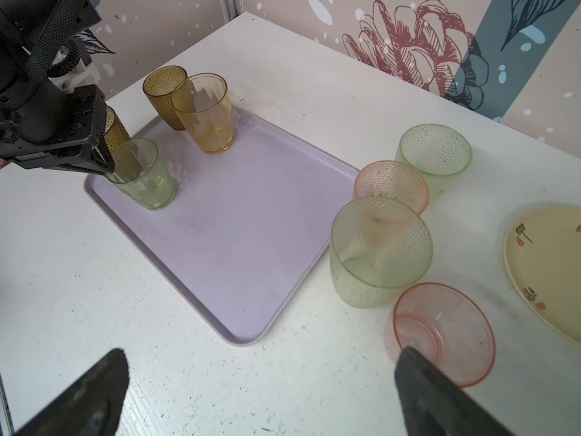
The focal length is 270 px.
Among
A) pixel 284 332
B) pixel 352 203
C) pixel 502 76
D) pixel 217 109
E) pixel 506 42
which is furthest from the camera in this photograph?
pixel 502 76

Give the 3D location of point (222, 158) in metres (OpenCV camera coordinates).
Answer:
(-0.111, -0.091, 0.431)

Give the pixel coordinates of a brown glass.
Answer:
(165, 93)

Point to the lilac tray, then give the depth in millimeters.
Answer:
(233,227), 371 millimeters

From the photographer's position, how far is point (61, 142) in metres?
0.237

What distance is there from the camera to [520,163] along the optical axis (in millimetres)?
399

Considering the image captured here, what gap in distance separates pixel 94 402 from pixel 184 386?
10.02 inches

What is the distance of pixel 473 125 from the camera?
435mm

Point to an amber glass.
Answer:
(206,114)

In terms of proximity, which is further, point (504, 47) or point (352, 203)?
point (504, 47)

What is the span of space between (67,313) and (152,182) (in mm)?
191

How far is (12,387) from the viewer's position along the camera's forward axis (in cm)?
29.2

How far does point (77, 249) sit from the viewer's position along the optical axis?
369 mm

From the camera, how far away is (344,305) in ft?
1.057

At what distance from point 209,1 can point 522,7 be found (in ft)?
2.032

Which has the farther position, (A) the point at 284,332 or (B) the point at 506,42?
(B) the point at 506,42

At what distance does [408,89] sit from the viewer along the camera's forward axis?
18.92 inches

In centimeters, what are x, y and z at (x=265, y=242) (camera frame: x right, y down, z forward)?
(-3.5, 2.9, 35.9)

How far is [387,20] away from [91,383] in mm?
575

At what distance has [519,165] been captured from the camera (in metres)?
0.397

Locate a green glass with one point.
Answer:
(143,178)
